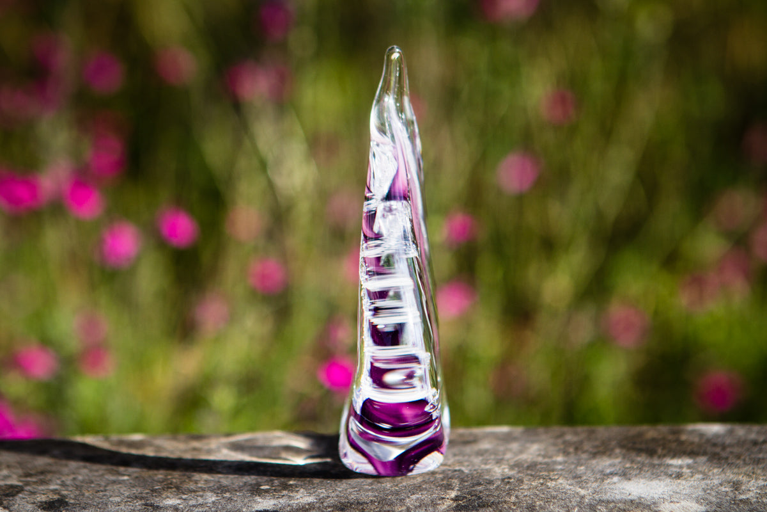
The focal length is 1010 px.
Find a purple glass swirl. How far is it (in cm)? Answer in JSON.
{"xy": [394, 304], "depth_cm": 31.7}
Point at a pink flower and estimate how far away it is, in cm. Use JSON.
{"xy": [626, 326], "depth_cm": 51.6}
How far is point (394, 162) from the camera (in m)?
0.316
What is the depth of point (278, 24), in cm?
49.2
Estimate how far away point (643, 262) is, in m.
0.557
